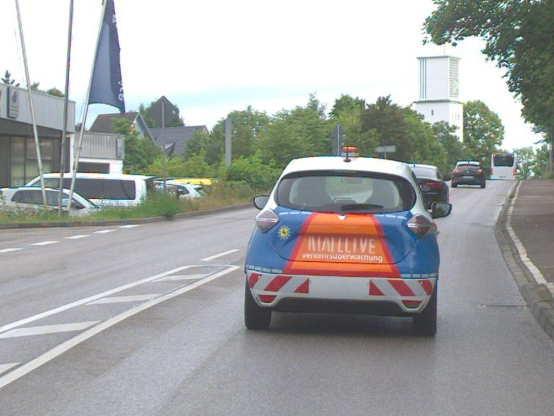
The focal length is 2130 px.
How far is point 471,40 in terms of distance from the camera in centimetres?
5072

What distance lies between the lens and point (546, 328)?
2009 cm

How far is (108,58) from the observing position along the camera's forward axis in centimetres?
5186

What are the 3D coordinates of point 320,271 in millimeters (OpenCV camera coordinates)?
(359, 526, 17708)

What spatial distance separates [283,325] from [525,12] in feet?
108

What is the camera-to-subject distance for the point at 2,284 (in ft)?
79.2

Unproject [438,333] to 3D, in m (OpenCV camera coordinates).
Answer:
(1.35, 1.05, 17.81)

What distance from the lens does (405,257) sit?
697 inches

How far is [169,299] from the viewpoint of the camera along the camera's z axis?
2234 cm

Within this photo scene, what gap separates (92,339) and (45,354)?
3.72ft

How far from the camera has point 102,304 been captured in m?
21.4

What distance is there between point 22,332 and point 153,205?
102 feet

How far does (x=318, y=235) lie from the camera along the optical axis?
58.3ft

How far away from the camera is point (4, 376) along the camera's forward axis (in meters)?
14.5

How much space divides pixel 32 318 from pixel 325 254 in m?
3.12

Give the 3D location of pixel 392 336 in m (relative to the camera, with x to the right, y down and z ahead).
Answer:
(0.98, 1.09, 18.17)
